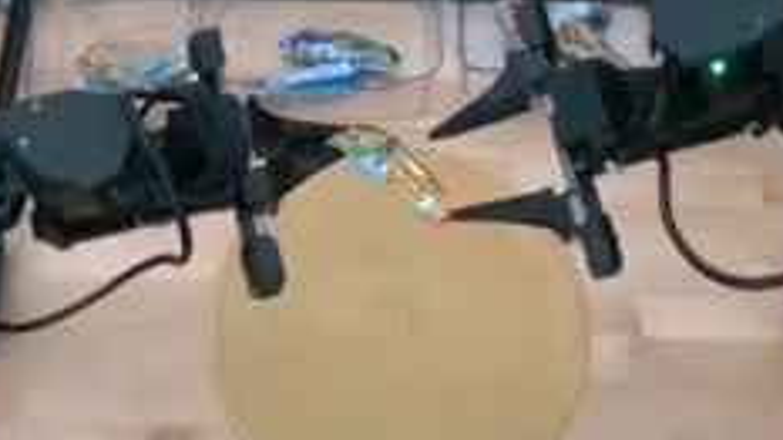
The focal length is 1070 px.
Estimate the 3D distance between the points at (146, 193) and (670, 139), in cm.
33.1
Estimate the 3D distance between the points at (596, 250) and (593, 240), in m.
0.006
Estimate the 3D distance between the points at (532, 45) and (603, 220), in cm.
12.0
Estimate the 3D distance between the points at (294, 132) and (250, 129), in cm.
2.9
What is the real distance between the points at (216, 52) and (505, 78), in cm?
19.2
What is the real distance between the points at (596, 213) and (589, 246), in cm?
2.1
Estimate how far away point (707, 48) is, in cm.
58.0
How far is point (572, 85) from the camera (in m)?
0.619
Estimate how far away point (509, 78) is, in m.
0.687
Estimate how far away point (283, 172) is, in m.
0.705
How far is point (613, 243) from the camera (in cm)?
64.7
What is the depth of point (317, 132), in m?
0.728
